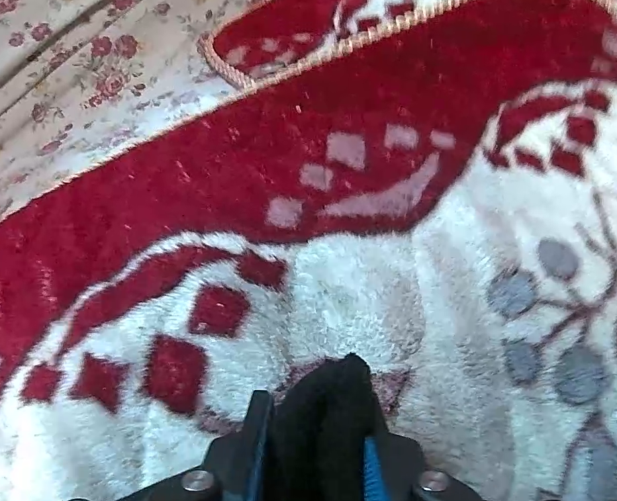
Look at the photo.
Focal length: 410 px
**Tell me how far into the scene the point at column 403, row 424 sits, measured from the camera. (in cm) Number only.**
14.0

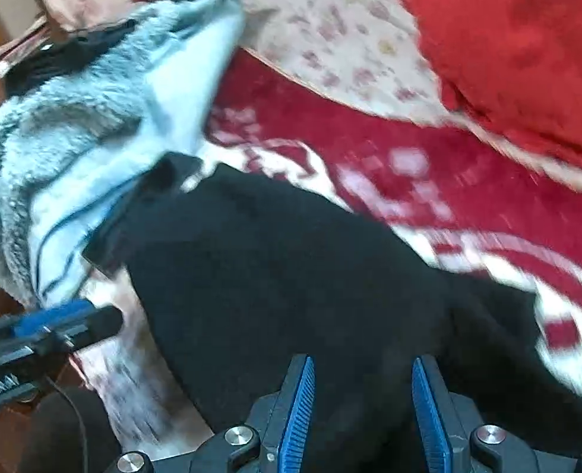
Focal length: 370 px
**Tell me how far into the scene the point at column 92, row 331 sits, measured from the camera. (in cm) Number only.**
17.5

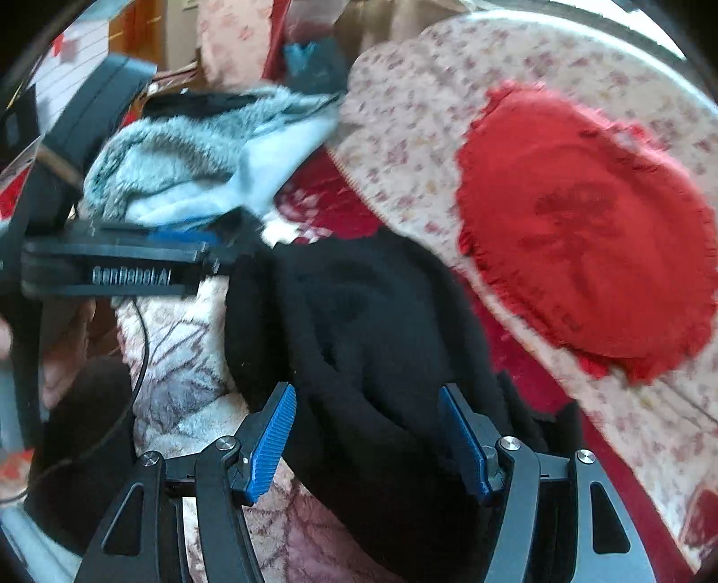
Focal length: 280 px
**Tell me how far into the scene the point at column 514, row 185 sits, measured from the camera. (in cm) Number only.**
25.7

